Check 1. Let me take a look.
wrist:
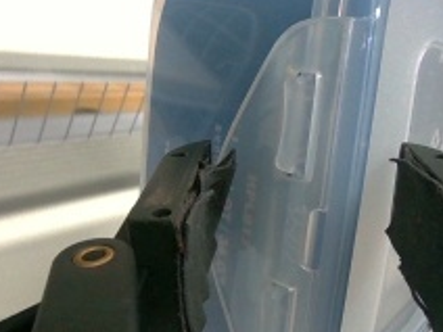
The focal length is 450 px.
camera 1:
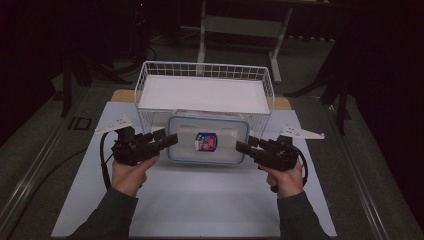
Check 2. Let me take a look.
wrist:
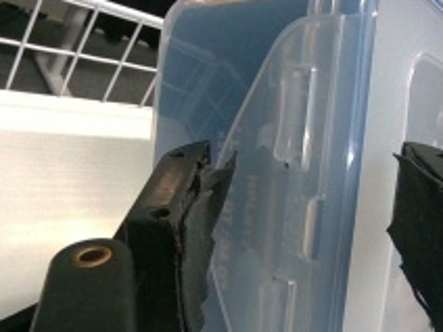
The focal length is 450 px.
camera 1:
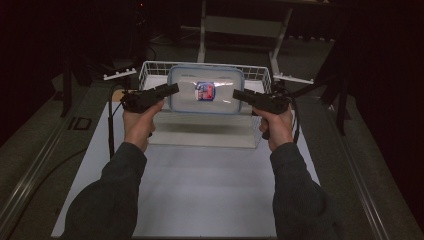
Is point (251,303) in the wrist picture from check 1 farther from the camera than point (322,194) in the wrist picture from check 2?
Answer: yes
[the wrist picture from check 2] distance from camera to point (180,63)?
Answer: 5.5 inches
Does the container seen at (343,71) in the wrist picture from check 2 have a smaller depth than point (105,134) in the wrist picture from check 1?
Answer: yes
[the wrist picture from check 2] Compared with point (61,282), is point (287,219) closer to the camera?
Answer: no
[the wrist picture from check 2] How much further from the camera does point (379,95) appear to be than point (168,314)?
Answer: 1.2 inches
